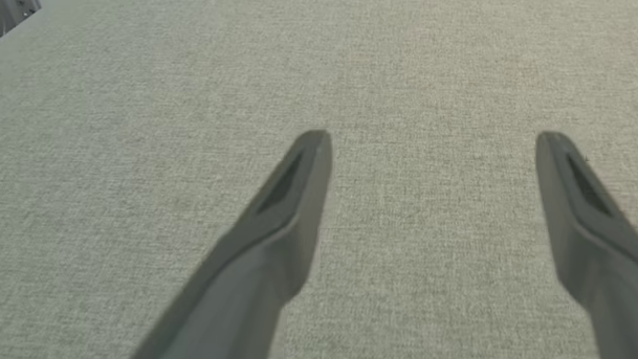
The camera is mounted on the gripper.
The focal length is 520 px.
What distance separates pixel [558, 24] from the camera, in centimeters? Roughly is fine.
It's 31 centimeters away.
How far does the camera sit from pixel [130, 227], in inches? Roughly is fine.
Somewhere near 9 inches.
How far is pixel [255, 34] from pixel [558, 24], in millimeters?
Estimated: 199 millimeters.
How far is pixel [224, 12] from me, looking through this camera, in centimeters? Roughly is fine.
Close to 36 centimeters.
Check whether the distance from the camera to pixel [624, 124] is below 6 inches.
No.
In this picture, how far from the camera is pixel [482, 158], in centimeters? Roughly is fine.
The camera is 23 centimeters from pixel [482, 158].
